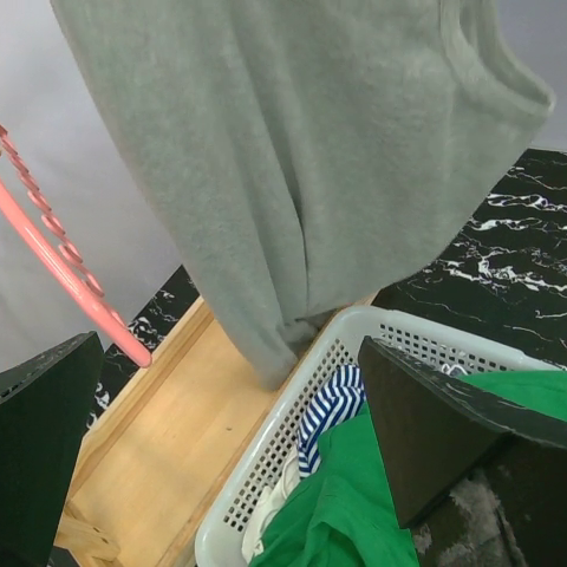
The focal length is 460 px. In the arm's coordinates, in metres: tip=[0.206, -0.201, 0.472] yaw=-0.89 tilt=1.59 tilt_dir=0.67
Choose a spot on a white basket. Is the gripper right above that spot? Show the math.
White basket: pixel (436, 343)
Where the gripper would land: (376, 550)
Offset right in the image ≈ 0.096 m
Offset up in the image ≈ 0.208 m
Image right, in the arm's axes = (cos(yaw), sin(yaw)) = (cos(-0.89), sin(-0.89)) = (0.629, -0.777)
Image up, in the arm's axes = (-sin(yaw), cos(yaw)) = (0.777, 0.629)
Move = offset right × image right + offset up × image up = 0.096 × (0.629, -0.777) + 0.208 × (0.777, 0.629) = (0.222, 0.056) m
Goal = tip + move = (0.206, -0.201) + (0.222, 0.056) = (0.428, -0.145) m
Length of the move = √(0.222² + 0.056²) = 0.229 m
Lined up (within 0.02 m)? 0.229 ≥ 0.02, so no
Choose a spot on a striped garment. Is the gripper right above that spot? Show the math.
Striped garment: pixel (339, 401)
Where the gripper would land: (376, 550)
Offset right in the image ≈ -0.016 m
Offset up in the image ≈ 0.149 m
Image right, in the arm's axes = (cos(yaw), sin(yaw)) = (cos(-0.89), sin(-0.89)) = (0.629, -0.777)
Image up, in the arm's axes = (-sin(yaw), cos(yaw)) = (0.777, 0.629)
Move = offset right × image right + offset up × image up = -0.016 × (0.629, -0.777) + 0.149 × (0.777, 0.629) = (0.106, 0.106) m
Goal = tip + move = (0.206, -0.201) + (0.106, 0.106) = (0.312, -0.095) m
Length of the move = √(0.106² + 0.106²) = 0.150 m
Lined up (within 0.02 m)? 0.150 ≥ 0.02, so no
